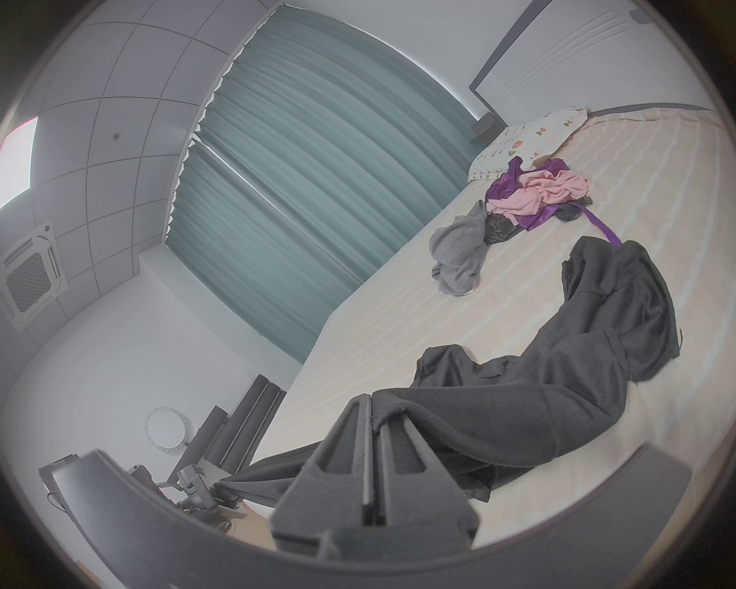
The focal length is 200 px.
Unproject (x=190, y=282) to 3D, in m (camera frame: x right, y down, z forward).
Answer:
(-2.456, -0.183, 2.196)

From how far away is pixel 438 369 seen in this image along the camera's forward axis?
0.307m

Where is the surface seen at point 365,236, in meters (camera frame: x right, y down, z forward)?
(-0.016, -0.522, 1.718)

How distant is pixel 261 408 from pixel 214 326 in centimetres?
118.8

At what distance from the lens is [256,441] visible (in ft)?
5.605

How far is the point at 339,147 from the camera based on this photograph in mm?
1367

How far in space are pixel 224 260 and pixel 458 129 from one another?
108.39 inches

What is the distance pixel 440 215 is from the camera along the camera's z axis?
45.56 inches

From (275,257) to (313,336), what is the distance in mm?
1083

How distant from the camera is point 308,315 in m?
2.295

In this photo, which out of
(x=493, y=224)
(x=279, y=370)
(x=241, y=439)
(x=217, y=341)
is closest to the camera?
(x=493, y=224)

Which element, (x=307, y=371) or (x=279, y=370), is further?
(x=279, y=370)

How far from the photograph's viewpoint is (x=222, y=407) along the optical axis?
1932 millimetres

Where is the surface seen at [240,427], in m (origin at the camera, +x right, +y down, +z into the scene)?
(-1.396, 1.461, 1.714)

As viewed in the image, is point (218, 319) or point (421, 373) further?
point (218, 319)

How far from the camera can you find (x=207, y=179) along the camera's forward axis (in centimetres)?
159.0

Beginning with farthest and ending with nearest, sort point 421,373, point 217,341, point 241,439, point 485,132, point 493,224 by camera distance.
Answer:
point 217,341
point 241,439
point 485,132
point 493,224
point 421,373

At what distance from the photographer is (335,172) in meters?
1.475

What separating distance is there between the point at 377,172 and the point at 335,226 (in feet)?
1.917

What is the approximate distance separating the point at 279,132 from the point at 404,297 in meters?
1.778

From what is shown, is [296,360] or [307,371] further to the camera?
[296,360]

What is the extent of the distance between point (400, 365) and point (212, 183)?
2481mm

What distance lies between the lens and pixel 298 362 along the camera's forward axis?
9.235 feet
